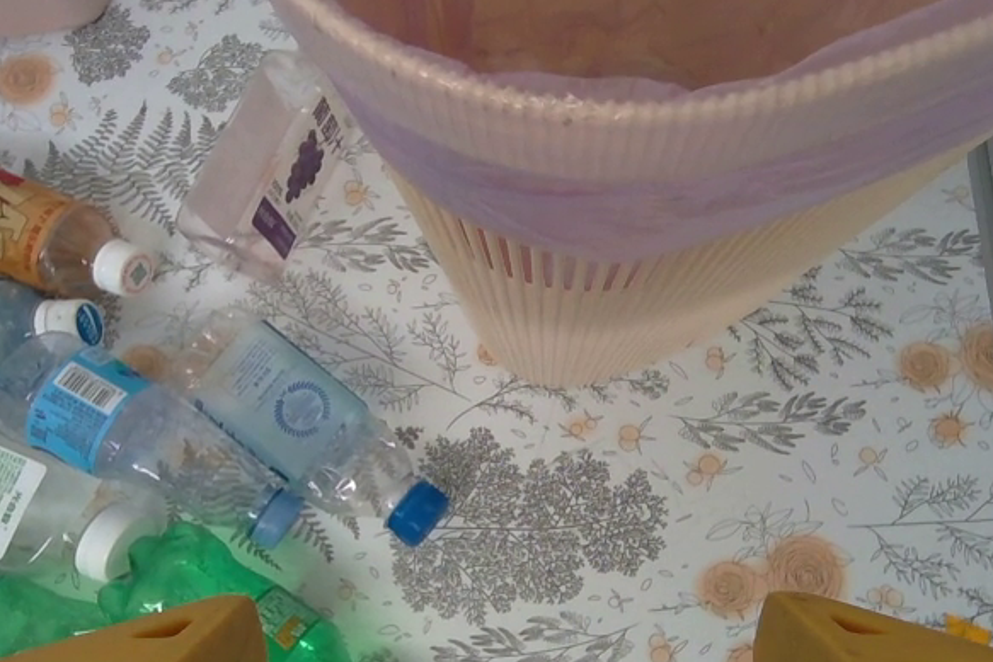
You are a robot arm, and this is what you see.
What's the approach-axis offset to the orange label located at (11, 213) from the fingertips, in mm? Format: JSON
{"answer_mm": 303}
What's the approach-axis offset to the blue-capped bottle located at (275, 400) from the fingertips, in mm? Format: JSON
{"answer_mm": 234}
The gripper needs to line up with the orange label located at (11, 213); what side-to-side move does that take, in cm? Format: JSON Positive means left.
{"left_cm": 27.5}
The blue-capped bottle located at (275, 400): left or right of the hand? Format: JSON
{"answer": "left"}
